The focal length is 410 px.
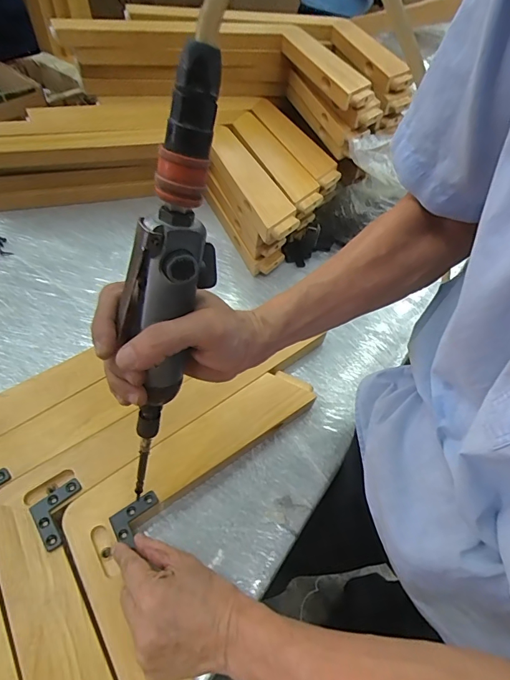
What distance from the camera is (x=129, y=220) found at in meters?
0.732

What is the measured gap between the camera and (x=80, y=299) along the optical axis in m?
0.605

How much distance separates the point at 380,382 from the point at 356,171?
0.488 meters

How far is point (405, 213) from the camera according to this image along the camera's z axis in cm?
33.7

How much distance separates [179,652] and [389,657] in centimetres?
15.7

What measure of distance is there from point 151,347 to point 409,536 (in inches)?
10.45

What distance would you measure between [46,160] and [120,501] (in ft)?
1.836

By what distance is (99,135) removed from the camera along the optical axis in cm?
69.4

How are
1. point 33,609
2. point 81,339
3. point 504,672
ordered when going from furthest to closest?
point 81,339 > point 33,609 > point 504,672

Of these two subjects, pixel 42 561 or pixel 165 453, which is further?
pixel 165 453

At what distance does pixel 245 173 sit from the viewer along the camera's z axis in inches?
25.67

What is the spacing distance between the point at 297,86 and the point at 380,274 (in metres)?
0.607

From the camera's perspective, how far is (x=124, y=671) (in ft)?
1.108

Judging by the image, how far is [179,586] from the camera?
326 millimetres

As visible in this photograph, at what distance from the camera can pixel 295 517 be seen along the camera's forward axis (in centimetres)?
45.3

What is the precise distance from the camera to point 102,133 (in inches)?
27.39

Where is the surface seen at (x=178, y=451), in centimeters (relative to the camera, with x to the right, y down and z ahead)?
(-8.3, 12.2, 45.0)

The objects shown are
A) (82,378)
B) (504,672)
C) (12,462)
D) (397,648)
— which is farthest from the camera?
(82,378)

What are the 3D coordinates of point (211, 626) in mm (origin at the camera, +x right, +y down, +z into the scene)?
(-34, 221, 318)

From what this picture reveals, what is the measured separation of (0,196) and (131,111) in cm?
27.4

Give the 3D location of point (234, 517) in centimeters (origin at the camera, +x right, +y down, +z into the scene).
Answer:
(-2.2, 19.0, 44.3)

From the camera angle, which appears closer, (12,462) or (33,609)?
(33,609)

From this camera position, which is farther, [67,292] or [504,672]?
[67,292]
